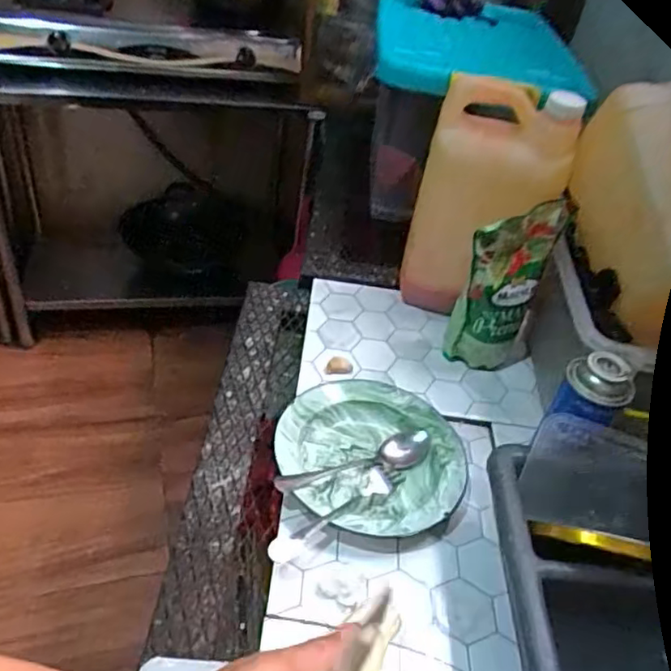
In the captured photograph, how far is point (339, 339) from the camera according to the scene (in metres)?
0.847

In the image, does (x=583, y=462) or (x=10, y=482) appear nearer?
(x=583, y=462)

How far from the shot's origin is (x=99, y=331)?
1837mm

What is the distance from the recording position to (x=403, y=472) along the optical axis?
0.689 metres

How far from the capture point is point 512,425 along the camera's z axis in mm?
767

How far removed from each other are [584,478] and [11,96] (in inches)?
53.35

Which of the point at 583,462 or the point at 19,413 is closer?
the point at 583,462

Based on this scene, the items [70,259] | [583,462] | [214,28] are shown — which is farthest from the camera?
[70,259]

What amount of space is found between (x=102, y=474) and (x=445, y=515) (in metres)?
1.147

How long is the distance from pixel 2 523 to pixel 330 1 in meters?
1.442

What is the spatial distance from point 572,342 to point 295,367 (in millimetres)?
382

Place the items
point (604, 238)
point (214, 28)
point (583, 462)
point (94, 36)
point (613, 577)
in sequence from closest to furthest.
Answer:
point (613, 577), point (583, 462), point (604, 238), point (94, 36), point (214, 28)

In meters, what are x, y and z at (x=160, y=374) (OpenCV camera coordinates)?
(-0.514, 0.116, 1.770)

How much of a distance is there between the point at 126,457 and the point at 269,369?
93.0 centimetres

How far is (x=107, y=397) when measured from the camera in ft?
5.554

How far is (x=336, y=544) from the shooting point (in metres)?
0.608

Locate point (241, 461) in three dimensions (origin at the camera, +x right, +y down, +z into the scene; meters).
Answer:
(-0.107, 0.143, 0.684)

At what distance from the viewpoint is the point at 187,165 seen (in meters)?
1.910

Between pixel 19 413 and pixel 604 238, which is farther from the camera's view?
pixel 19 413

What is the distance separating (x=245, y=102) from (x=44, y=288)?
0.873 meters

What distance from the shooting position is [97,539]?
1.376m

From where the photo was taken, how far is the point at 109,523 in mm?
1415

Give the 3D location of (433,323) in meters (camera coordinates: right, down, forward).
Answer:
(0.148, -0.018, 0.906)
